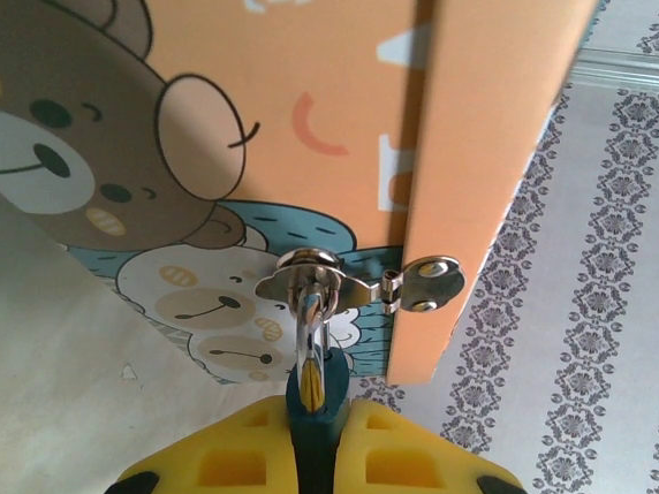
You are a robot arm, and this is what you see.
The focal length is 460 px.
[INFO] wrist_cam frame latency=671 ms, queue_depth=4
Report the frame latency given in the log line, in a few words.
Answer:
671 ms
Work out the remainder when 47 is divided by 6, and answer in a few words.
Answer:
The remainder is 5
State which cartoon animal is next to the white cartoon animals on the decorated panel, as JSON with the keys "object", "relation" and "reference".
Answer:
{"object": "brown cartoon bear", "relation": "next to", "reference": "white cartoon animals"}
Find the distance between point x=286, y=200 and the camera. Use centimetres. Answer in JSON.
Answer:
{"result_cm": 6.6}
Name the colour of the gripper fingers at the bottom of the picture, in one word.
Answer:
Yellow
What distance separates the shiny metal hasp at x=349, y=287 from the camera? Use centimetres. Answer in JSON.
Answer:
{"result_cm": 8.1}
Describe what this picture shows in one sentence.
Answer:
A yellow gripper is close to a shiny metal latch on an orange panel decorated with cartoon animals, with patterned wallpaper on the right.
